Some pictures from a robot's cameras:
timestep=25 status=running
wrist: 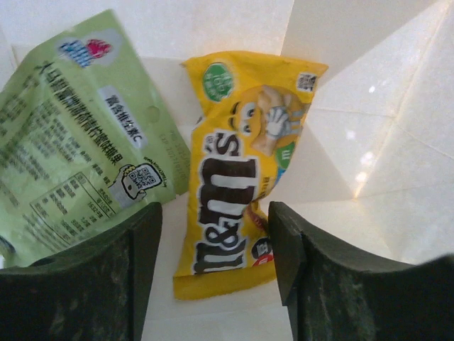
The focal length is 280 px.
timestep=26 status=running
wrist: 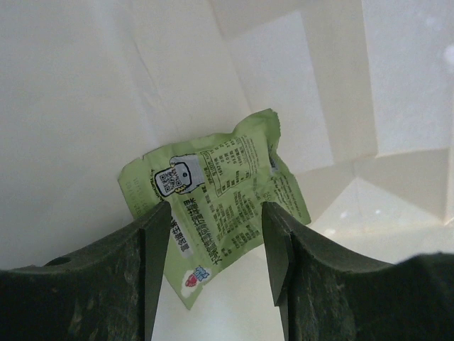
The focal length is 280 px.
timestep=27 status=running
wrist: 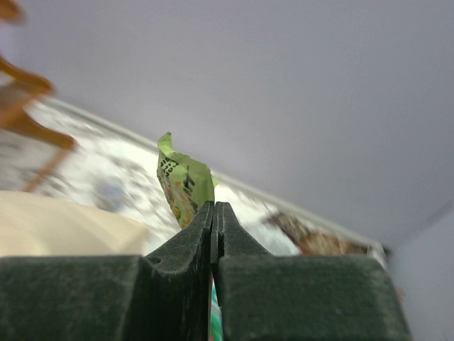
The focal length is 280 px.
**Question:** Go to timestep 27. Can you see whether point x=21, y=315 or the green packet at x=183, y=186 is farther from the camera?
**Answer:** Probably the green packet at x=183, y=186.

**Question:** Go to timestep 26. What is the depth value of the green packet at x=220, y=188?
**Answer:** Looks like 17.6 centimeters.

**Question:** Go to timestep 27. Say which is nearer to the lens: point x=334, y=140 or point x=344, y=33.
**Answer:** Point x=344, y=33 is the nearer one.

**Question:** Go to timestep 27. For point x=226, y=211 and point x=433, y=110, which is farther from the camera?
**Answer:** Point x=433, y=110 sits farther back.

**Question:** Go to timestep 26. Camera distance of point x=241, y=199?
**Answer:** It's roughly 18.6 centimeters from the lens.

